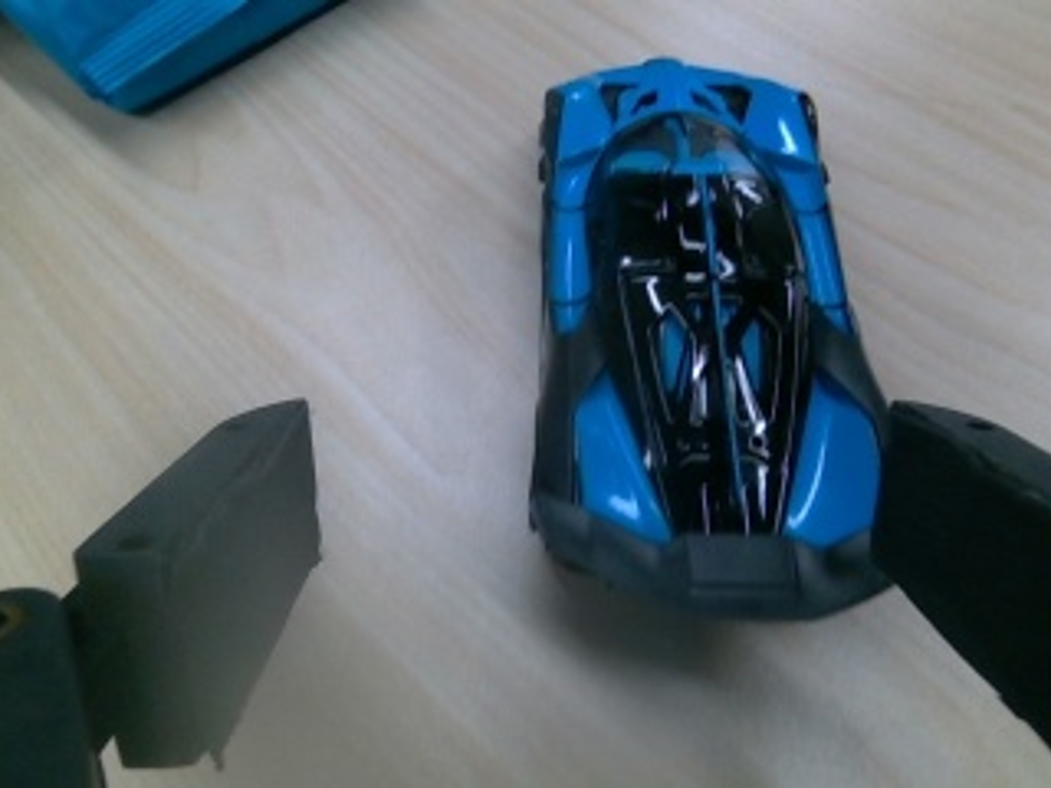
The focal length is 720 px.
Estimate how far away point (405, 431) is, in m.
0.159
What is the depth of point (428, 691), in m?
0.133
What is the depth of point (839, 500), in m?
0.120
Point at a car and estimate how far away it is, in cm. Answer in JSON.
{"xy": [714, 402], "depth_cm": 12.5}
